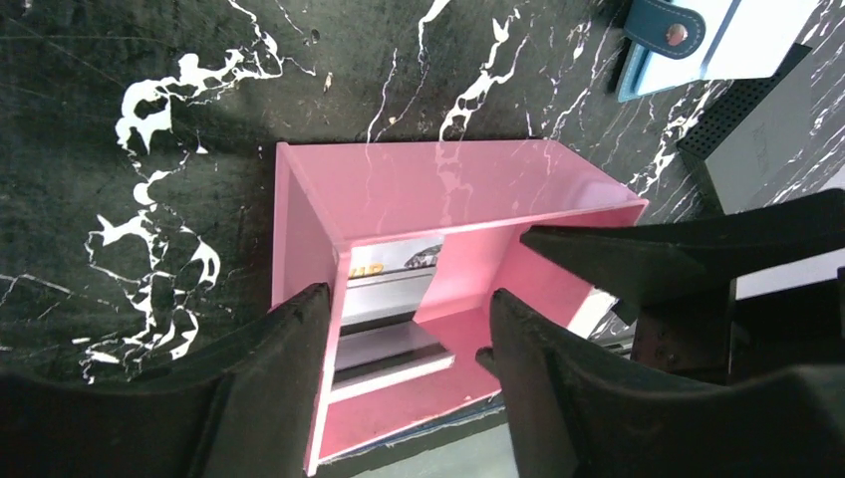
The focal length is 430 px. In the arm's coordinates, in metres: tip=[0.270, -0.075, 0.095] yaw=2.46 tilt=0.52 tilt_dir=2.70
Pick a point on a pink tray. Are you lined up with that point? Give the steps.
Pink tray: at (365, 194)
Spot straight below the gripper: (324, 175)
Error right in the picture ≈ 0.003 m
Error up in the picture ≈ 0.015 m (as if seen from straight overhead; perspective puts the point's pixel below the landing spot)
Picture right, in the arm's axes = (cos(yaw), sin(yaw)) = (cos(2.46), sin(2.46)) = (-0.777, 0.630)
Picture up, in the arm's axes = (-sin(yaw), cos(yaw)) = (-0.630, -0.777)
Move = error right · picture right + error up · picture up = 0.003 · (-0.777, 0.630) + 0.015 · (-0.630, -0.777) = (-0.012, -0.010) m
New position = tip + move = (0.270, -0.075) + (-0.012, -0.010) = (0.258, -0.085) m
Distance to move = √((-0.012)² + (-0.010)²) = 0.016 m
Lined up (within 0.02 m)? 0.016 < 0.02, so yes
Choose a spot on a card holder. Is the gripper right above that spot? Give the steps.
Card holder: at (700, 39)
Spot straight below the gripper: (324, 175)
Error right in the picture ≈ 0.167 m
Error up in the picture ≈ 0.049 m
Picture right, in the arm's axes = (cos(yaw), sin(yaw)) = (cos(2.46), sin(2.46)) = (-0.777, 0.630)
Picture up, in the arm's axes = (-sin(yaw), cos(yaw)) = (-0.630, -0.777)
Move = error right · picture right + error up · picture up = 0.167 · (-0.777, 0.630) + 0.049 · (-0.630, -0.777) = (-0.161, 0.067) m
New position = tip + move = (0.270, -0.075) + (-0.161, 0.067) = (0.109, -0.008) m
Distance to move = √((-0.161)² + 0.067²) = 0.174 m
Lined up (within 0.02 m)? 0.174 ≥ 0.02, so no
